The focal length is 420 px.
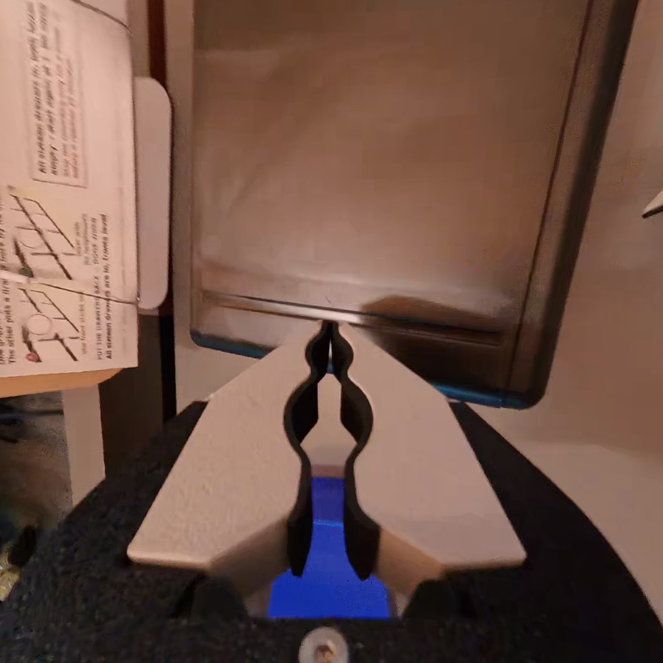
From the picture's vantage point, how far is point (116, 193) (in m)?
0.328

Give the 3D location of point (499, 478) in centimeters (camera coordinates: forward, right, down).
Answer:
(7.6, 3.2, 2.8)

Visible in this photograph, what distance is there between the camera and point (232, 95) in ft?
0.598

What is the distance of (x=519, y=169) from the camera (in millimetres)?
151

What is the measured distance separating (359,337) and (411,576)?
69 mm

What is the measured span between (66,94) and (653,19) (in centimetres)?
40.6

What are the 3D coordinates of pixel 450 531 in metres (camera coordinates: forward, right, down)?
(0.066, 0.020, 0.034)

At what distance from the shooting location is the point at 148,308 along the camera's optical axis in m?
0.468

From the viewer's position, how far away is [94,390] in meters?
0.515

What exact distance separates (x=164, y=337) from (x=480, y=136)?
413mm

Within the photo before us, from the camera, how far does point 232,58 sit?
0.592 ft

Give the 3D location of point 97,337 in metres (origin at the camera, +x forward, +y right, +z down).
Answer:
(0.337, -0.190, 0.008)

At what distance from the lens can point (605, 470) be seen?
0.346 metres

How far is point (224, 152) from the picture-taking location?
0.187m

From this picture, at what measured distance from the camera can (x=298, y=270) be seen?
0.595ft
